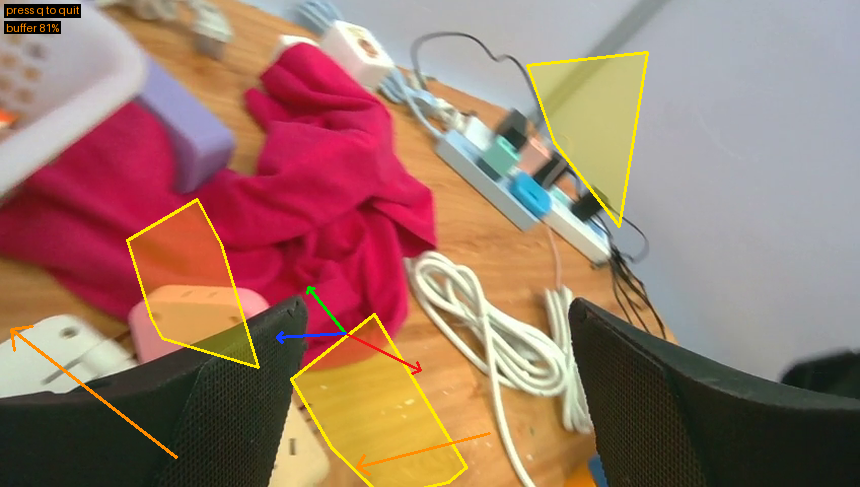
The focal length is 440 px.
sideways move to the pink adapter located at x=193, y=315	Left 12.1 centimeters
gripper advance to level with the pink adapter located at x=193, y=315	2.9 centimeters
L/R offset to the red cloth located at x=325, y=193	Left 8.1 centimeters
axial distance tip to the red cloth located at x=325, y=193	14.4 centimeters
